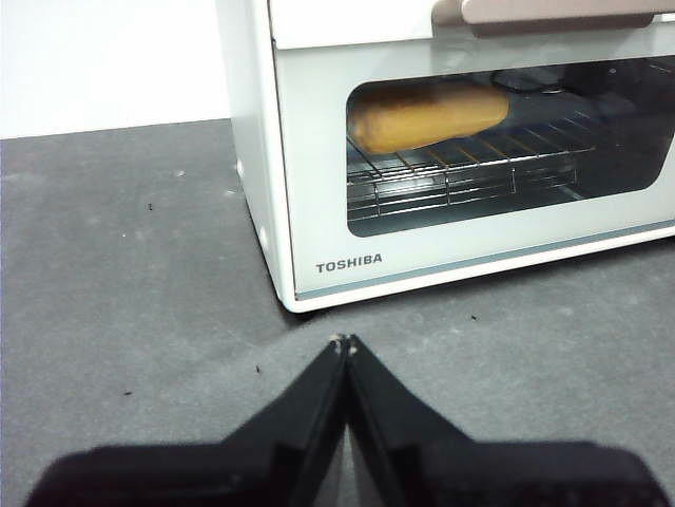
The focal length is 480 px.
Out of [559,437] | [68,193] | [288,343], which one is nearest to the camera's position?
[559,437]

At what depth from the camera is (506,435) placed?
0.249 m

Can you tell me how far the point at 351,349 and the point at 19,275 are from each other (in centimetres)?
35.5

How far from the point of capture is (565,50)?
0.839 feet

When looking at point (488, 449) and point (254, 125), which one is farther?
point (254, 125)

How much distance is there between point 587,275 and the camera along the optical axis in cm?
36.5

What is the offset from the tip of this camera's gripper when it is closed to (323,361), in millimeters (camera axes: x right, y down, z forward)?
(-6, -5, -12)

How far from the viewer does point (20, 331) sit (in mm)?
316

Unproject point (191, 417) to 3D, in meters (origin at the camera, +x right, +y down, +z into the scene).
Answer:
(-0.083, 0.089, 0.260)

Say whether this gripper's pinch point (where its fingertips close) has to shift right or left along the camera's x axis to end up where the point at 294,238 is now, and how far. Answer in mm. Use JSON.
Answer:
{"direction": "left", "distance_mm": 30}

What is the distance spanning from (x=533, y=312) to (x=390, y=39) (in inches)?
8.10

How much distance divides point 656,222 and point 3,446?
1.437ft

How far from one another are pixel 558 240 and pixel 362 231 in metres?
0.148

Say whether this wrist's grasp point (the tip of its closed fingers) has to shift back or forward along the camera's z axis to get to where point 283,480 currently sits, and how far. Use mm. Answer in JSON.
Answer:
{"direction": "back", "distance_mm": 63}

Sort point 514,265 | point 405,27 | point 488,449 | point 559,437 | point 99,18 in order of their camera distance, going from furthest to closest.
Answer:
point 99,18 > point 514,265 > point 559,437 > point 405,27 > point 488,449

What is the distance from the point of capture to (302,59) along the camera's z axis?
220 millimetres

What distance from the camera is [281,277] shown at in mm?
286

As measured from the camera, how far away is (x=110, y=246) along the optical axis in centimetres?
40.4

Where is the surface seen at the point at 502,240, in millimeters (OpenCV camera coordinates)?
(105, -9, 320)

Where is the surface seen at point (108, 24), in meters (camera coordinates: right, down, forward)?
(-0.297, -0.287, 0.601)

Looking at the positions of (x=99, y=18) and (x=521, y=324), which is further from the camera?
(x=99, y=18)

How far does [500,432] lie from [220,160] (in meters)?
0.434

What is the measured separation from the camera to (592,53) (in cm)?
26.2

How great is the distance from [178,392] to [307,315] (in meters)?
0.095

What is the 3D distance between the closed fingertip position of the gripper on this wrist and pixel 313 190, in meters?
0.152

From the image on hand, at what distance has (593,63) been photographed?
272 mm

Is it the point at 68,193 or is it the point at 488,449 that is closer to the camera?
the point at 488,449
